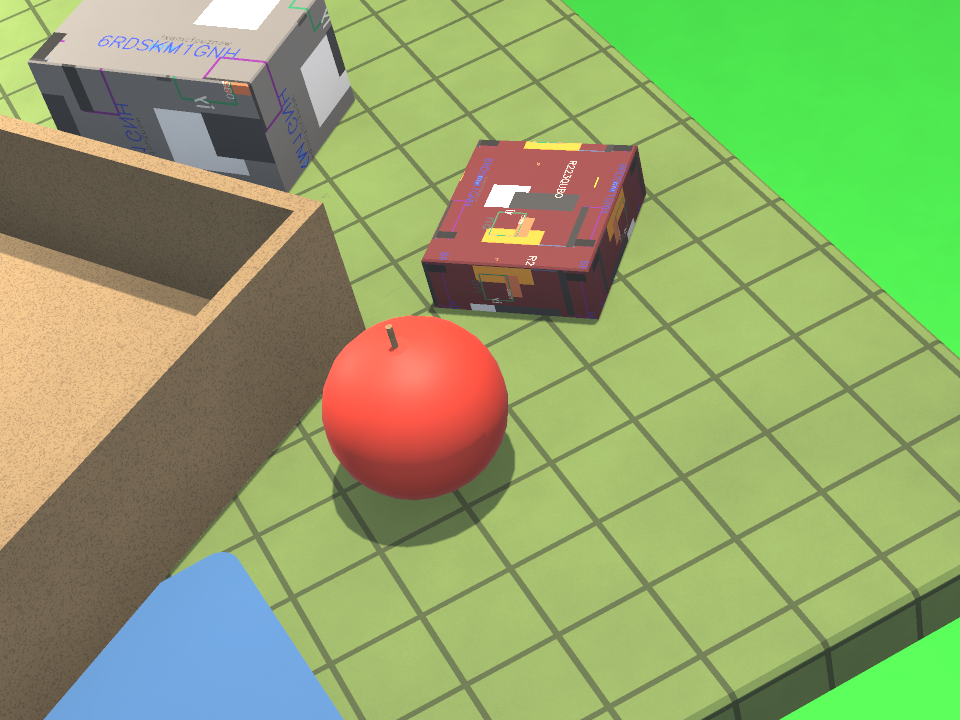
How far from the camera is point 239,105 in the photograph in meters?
0.847

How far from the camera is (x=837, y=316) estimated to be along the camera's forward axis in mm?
749

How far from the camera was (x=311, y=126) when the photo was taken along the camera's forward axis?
34.97 inches

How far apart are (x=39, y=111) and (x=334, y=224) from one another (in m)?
0.209

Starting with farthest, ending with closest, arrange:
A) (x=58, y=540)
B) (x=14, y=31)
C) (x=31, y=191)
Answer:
1. (x=14, y=31)
2. (x=31, y=191)
3. (x=58, y=540)

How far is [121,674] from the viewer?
69.1cm

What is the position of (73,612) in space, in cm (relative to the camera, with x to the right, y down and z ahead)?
(-14.6, 9.1, 68.1)

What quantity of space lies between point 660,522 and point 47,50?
1.284ft

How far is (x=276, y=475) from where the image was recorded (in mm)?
750

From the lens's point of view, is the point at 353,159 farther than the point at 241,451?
Yes

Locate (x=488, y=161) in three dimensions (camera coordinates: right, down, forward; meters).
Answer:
(0.004, -0.086, 0.820)

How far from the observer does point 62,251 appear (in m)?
0.873

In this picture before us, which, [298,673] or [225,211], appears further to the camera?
[225,211]

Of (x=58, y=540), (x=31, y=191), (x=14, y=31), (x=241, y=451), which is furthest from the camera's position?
(x=14, y=31)

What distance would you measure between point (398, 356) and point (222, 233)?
0.132 meters

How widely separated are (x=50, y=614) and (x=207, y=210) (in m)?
0.189

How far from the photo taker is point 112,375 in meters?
0.805

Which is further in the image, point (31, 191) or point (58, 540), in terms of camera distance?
point (31, 191)

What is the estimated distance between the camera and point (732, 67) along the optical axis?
6.449 ft

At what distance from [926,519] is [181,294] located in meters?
0.344

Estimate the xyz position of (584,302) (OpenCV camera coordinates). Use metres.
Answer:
(0.043, -0.023, 0.770)

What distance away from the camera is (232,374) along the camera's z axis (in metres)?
0.723

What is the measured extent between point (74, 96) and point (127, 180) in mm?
115
